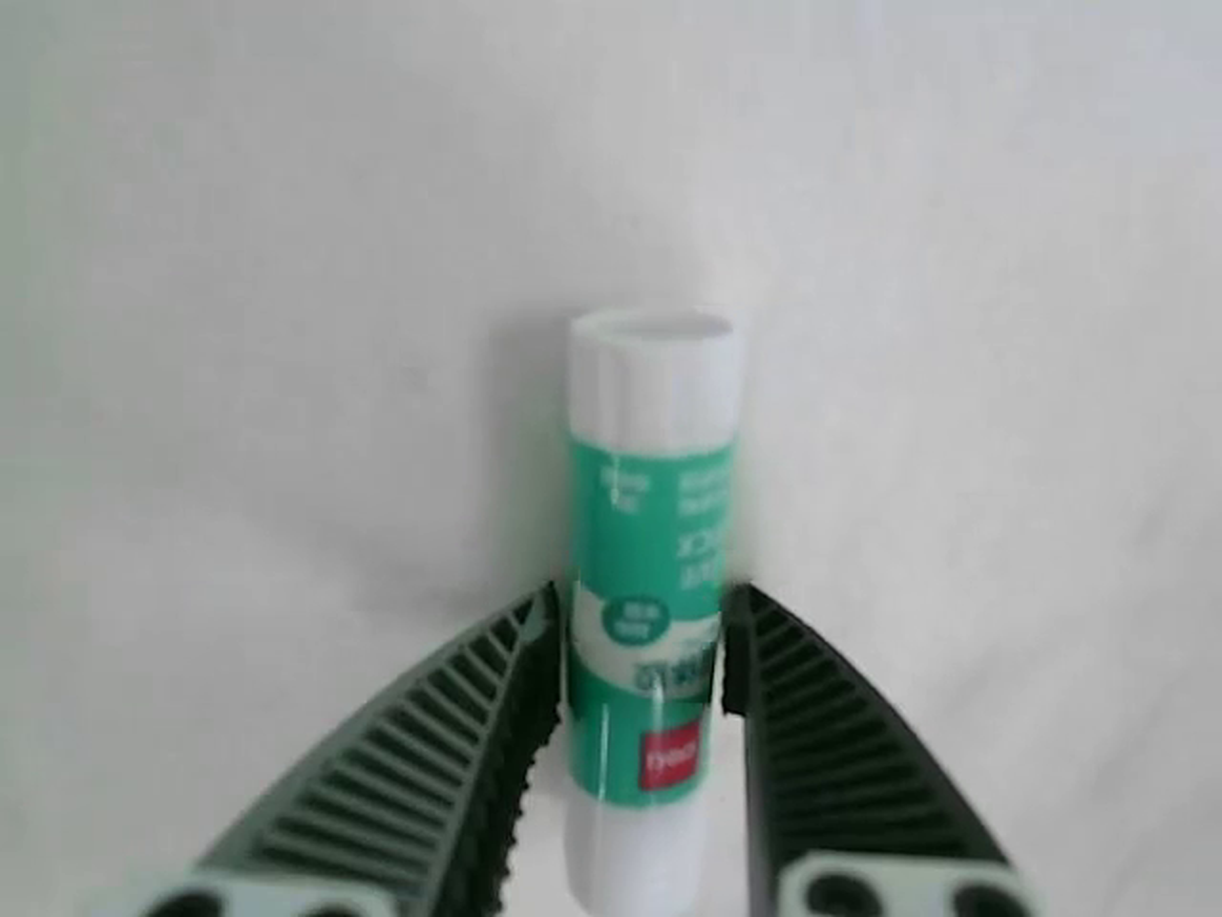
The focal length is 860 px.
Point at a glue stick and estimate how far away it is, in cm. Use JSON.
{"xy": [653, 478], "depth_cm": 11.2}
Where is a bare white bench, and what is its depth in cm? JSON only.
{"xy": [228, 287], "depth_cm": 12.0}
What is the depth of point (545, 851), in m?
0.150
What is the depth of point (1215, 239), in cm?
12.2
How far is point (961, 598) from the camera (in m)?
0.138
